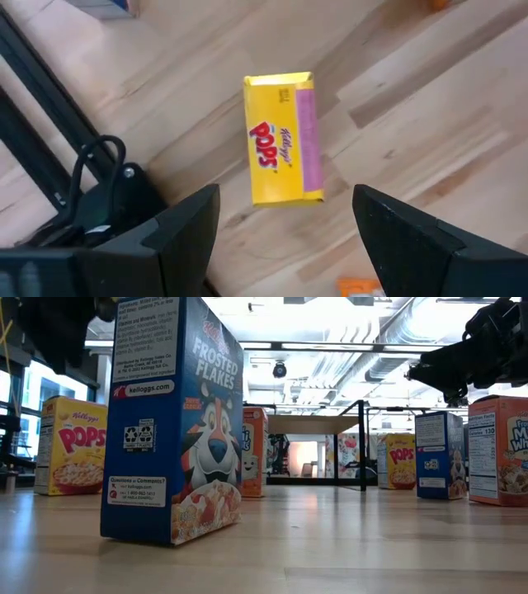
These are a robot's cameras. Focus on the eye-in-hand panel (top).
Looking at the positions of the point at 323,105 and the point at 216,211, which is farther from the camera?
the point at 323,105

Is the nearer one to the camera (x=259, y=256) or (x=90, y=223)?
(x=90, y=223)

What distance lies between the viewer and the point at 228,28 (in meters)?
0.26

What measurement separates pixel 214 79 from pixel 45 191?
0.20 meters

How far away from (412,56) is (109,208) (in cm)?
32.0

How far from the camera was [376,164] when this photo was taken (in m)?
0.27

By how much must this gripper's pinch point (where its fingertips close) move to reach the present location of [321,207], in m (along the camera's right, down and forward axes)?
(0.049, 0.040, 0.168)

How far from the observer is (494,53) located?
251 mm

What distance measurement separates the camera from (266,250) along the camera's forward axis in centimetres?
28.6

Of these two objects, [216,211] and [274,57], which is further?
[274,57]

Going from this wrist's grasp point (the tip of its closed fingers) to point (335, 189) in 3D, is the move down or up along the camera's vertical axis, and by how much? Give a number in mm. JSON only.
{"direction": "down", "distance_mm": 21}

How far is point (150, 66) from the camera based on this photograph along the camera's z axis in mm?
266

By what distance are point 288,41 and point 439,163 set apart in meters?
0.19

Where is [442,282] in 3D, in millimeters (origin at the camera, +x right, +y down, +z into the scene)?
(40, 30, 61)

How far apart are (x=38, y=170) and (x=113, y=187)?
8.7 centimetres

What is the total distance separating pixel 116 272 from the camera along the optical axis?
0.04 meters

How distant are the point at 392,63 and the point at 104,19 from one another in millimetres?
286

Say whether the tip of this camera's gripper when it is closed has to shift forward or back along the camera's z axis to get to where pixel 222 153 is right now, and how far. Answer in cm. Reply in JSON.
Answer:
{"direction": "forward", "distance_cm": 16.5}

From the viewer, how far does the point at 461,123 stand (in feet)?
0.86

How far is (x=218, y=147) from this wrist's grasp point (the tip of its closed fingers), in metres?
0.18

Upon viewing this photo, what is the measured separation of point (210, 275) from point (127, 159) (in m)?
0.15

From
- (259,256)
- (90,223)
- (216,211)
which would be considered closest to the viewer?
(216,211)

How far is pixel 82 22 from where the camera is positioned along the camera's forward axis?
0.863 ft

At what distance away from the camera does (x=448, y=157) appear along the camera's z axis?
26.6 cm

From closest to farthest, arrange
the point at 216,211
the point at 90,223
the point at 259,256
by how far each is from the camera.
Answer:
the point at 216,211
the point at 90,223
the point at 259,256

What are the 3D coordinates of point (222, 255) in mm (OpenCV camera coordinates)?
(-47, 114, 289)

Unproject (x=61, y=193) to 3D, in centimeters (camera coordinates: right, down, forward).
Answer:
(-20.3, 4.3, 26.3)
